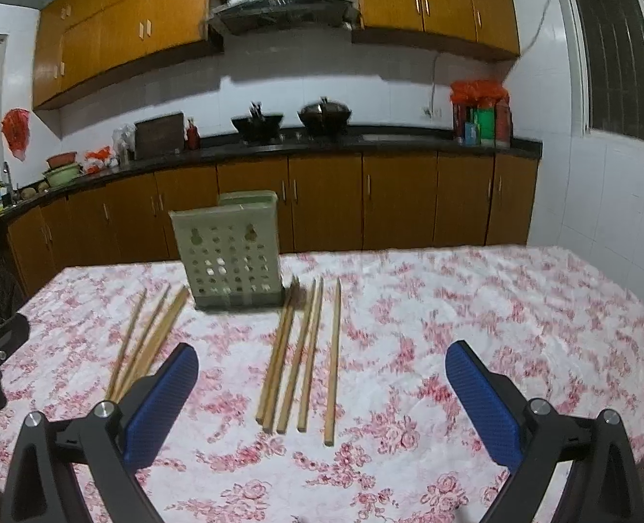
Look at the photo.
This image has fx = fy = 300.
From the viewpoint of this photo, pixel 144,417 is 6.6 cm away.
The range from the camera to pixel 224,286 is 38.5 cm.
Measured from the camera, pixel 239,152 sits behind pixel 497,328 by 108.9 cm.
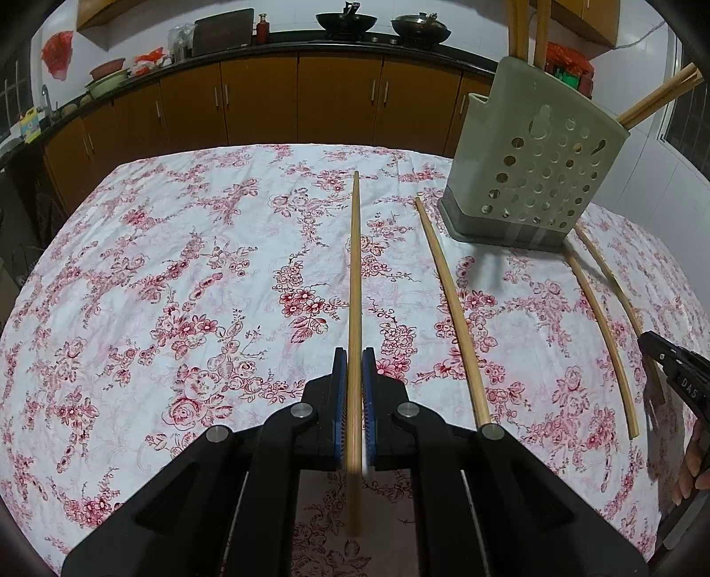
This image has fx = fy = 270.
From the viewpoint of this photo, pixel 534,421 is 11.3 cm away.
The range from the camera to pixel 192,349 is 12.5 cm.
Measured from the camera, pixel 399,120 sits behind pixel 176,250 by 97.0 cm.
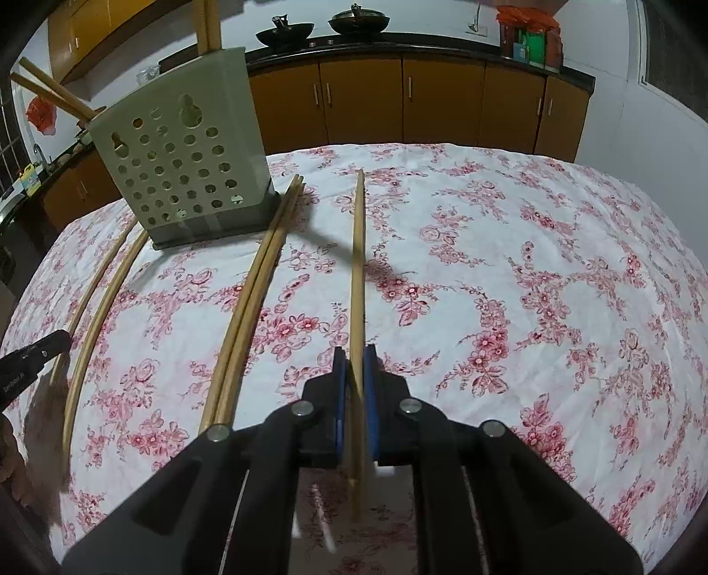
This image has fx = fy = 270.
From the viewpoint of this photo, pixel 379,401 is 8.1 cm away.
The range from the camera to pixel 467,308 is 14.6 cm.
